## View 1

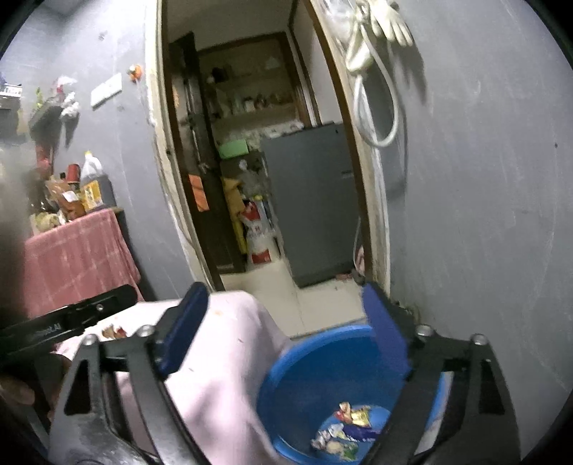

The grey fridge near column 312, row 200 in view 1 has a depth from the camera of one hundred twelve centimetres.
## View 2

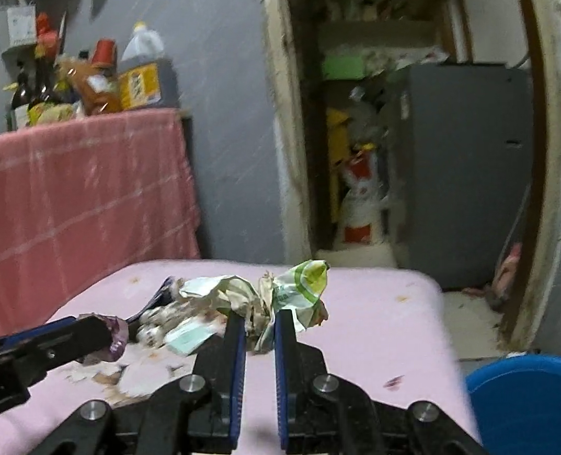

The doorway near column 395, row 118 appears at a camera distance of one hundred twenty-two centimetres.
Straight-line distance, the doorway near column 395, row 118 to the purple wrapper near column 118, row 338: one hundred thirty-two centimetres.
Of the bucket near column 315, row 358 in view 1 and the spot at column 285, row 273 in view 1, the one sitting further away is the spot at column 285, row 273 in view 1.
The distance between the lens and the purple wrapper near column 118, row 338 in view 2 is fifteen centimetres.
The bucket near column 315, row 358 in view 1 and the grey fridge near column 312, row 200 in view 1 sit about eighty-six centimetres from each other.
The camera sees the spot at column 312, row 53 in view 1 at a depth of one hundred twenty-six centimetres.
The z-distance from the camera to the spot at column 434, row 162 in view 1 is fifty-two centimetres.
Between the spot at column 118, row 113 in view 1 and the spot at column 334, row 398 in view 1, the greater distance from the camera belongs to the spot at column 118, row 113 in view 1.
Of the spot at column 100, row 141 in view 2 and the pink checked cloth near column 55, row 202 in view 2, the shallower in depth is the pink checked cloth near column 55, row 202 in view 2.
